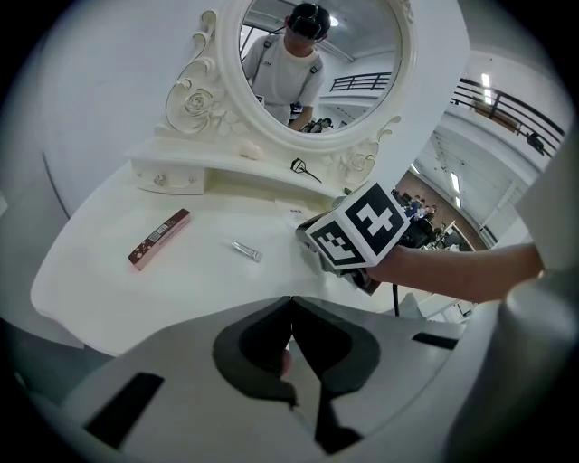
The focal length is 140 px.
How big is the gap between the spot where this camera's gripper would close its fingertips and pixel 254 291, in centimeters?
10.5

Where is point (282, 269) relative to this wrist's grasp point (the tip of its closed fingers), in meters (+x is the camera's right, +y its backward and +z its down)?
(-0.020, -0.127, 0.014)

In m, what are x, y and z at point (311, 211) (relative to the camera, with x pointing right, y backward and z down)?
(0.071, -0.430, -0.064)

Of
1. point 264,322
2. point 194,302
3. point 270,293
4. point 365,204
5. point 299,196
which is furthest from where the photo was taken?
point 299,196

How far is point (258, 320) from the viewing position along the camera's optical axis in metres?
0.068

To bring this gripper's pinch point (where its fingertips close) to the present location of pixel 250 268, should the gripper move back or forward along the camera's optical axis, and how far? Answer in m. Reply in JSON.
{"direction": "forward", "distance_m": 0.103}

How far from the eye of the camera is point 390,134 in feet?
1.162

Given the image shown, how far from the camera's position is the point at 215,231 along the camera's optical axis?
9.15 inches

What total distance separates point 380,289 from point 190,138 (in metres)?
0.616

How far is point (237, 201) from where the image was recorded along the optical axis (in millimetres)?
319

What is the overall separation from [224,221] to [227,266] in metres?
0.102

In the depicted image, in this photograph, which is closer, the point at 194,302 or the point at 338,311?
the point at 338,311

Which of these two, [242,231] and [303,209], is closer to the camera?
[242,231]

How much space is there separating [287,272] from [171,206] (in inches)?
10.43

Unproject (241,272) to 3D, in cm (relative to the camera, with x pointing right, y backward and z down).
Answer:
(-7.5, -20.1, 6.5)

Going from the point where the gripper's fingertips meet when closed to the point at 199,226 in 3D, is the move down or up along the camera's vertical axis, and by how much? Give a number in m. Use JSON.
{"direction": "up", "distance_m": 0.062}

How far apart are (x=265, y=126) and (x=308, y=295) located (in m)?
0.385

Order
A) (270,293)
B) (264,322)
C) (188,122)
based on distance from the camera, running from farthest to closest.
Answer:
(188,122) → (270,293) → (264,322)

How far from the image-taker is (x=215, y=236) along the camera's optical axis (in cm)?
22.6

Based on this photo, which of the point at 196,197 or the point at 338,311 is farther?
the point at 196,197

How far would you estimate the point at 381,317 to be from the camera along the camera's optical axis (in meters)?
0.063

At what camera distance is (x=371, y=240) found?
111 millimetres

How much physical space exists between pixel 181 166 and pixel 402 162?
0.831 metres

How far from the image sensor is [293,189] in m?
0.449

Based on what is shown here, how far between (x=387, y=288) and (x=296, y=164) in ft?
1.393

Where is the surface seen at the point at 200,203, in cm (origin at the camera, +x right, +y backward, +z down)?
(-19.4, -26.4, -6.1)

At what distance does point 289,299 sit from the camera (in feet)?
0.323
